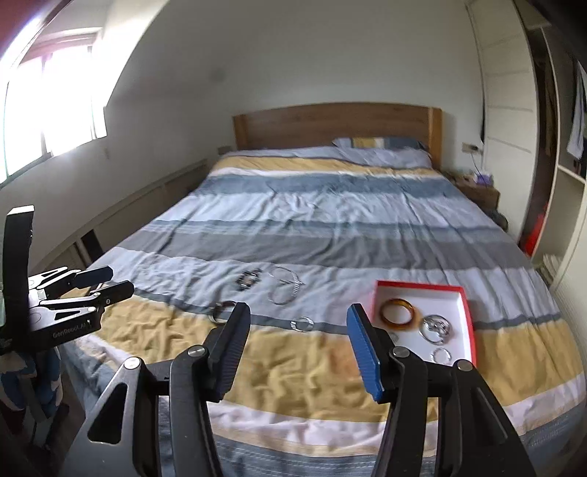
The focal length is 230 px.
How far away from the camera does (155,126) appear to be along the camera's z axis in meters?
1.41

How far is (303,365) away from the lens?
0.36m

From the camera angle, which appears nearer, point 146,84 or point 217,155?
point 146,84

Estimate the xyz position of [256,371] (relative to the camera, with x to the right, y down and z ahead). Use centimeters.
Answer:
(-7.2, 20.8, 34.6)

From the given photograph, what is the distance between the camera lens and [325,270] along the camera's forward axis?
0.57 m

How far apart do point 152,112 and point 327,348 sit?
2.06 m

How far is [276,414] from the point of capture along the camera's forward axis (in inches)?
11.06

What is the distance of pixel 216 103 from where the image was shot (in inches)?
70.45

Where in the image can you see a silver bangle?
(437,327)

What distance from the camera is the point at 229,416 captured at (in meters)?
0.27

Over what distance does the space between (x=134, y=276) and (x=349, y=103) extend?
1870 millimetres

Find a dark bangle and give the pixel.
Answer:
[219, 309]

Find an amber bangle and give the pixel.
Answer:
[400, 311]

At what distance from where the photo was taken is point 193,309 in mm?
487

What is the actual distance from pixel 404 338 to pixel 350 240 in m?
0.36

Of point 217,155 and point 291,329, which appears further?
point 217,155

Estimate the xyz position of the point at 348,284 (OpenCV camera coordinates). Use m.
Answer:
(0.118, 0.080, 0.519)

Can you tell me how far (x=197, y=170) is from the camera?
2085 mm

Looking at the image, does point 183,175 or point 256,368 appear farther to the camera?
point 183,175

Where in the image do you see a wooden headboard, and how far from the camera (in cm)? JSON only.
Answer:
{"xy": [338, 125], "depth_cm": 166.5}

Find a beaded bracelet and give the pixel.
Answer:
[250,278]

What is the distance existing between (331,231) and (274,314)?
0.37 m

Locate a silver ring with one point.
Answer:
(303, 324)
